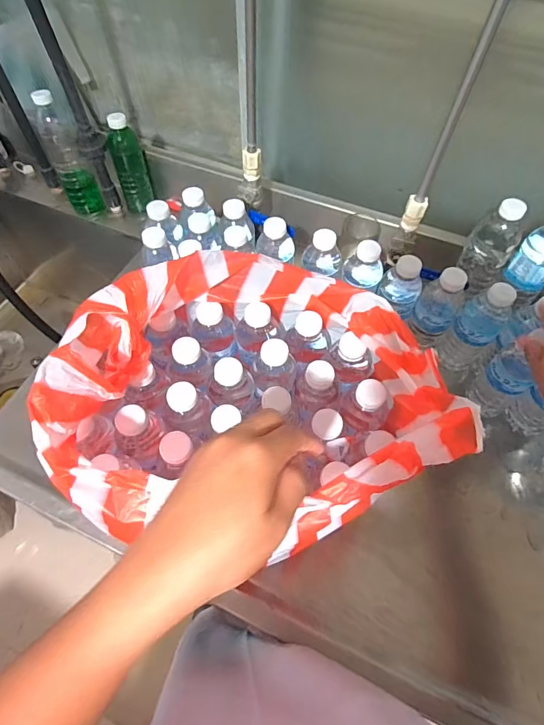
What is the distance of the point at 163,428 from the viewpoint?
462 mm

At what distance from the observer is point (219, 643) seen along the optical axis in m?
0.51

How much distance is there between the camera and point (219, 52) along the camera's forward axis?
701mm

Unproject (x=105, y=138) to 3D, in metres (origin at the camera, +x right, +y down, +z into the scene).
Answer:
(-0.294, -0.396, 0.709)

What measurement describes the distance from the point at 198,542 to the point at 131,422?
227 mm

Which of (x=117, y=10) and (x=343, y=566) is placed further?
(x=117, y=10)

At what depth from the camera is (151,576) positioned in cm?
21.6

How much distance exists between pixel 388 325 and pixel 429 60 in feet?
1.85

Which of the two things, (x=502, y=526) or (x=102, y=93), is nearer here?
(x=502, y=526)

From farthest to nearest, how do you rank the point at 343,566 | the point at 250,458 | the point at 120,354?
the point at 343,566, the point at 120,354, the point at 250,458

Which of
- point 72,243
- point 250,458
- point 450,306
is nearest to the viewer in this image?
point 250,458

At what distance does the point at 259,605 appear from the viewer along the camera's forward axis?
47.4 cm

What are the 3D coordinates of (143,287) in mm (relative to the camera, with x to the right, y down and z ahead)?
(-132, -77, 413)

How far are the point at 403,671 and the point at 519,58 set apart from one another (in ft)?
2.96

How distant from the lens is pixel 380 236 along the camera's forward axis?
68.9cm

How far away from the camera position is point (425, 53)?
683 mm

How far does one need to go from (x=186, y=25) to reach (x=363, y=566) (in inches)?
35.20

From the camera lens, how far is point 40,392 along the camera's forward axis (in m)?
0.32

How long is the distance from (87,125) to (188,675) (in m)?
0.80

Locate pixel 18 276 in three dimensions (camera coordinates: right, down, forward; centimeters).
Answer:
(-72.4, -24.6, 114.9)

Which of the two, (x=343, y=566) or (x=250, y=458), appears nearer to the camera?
(x=250, y=458)

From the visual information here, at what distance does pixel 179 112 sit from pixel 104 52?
0.18 metres

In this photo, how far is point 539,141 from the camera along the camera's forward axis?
668 mm
